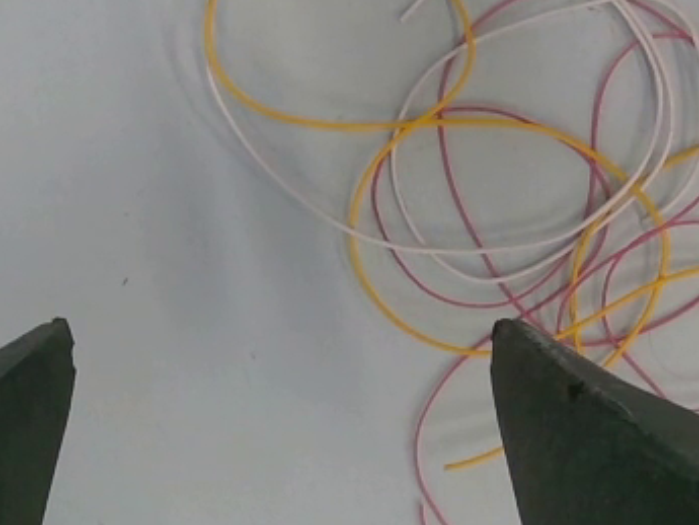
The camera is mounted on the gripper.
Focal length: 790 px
The point at (527, 317) appears at a camera distance of 28 centimetres.
Measured from the camera, the point at (244, 446) is 30 centimetres away.
From where the picture was taken, the point at (473, 51) is about 26 centimetres away.
A string stretched from the point at (473, 51) to the point at (604, 153) would measure 5 centimetres.
The estimated depth of the point at (252, 19) from the camera is 27 centimetres.
Along the camera's viewing axis, the point at (21, 311) is 30 centimetres out.
The distance between the camera and the point at (604, 153) comes out to 27 centimetres.
